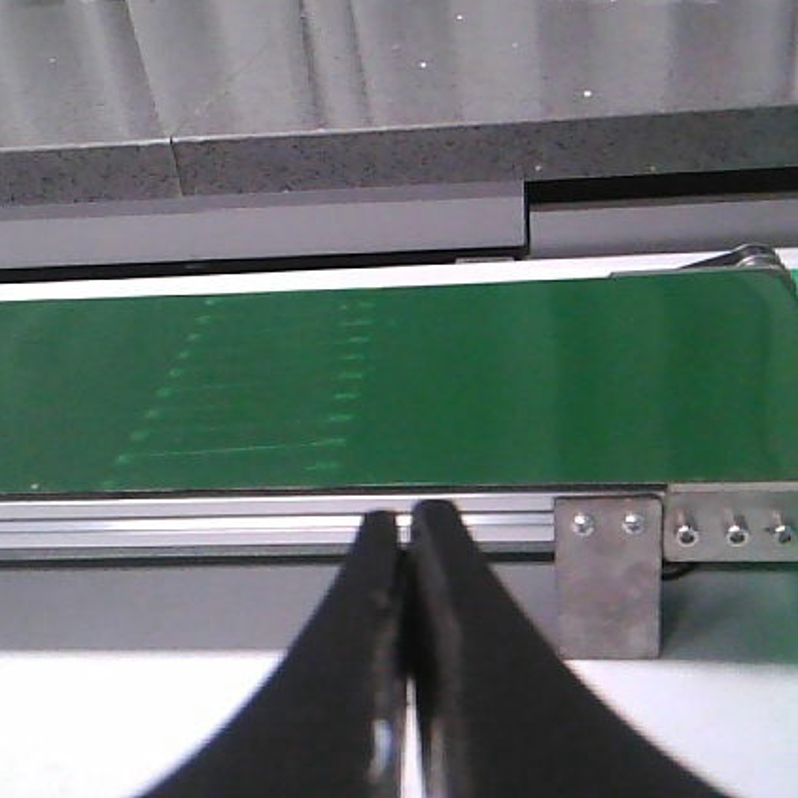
**the depth at the metal bracket?
a: 29.2 cm
b: 15.2 cm**
a

**need width of the metal bracket
a: 1.6 cm
b: 3.2 cm**
b

